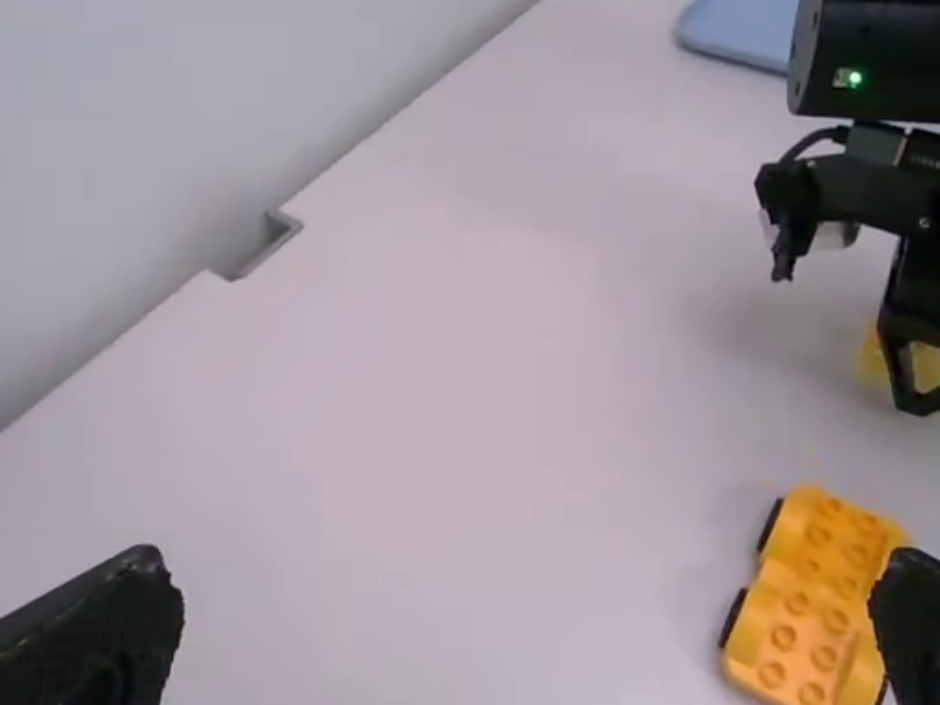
fingertip move to the yellow car (cm; use signs: + is right and up and forward)	(11, -16, 13)
